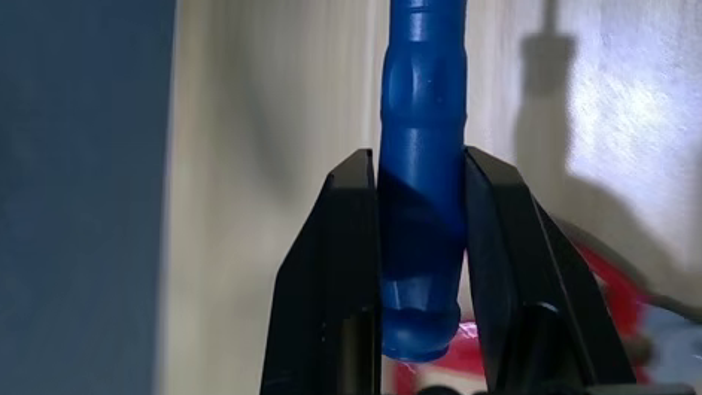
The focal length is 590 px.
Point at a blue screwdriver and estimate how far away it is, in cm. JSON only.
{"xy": [422, 197], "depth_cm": 12.1}
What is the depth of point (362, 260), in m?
0.090
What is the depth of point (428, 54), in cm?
12.0
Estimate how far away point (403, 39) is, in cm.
12.1
